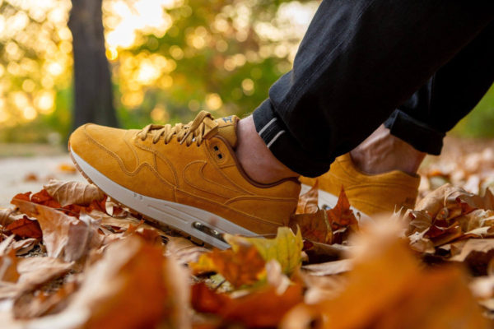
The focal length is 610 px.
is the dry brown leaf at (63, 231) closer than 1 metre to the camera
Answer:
yes
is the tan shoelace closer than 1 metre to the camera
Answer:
yes
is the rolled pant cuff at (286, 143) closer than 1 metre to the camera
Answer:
yes
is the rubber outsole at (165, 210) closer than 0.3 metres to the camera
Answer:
no
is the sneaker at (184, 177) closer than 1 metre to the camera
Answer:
yes
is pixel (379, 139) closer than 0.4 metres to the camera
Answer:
no
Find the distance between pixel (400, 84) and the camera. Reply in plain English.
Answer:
It's 0.646 metres away.
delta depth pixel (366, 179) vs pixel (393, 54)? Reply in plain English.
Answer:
Looks like 0.241 metres.
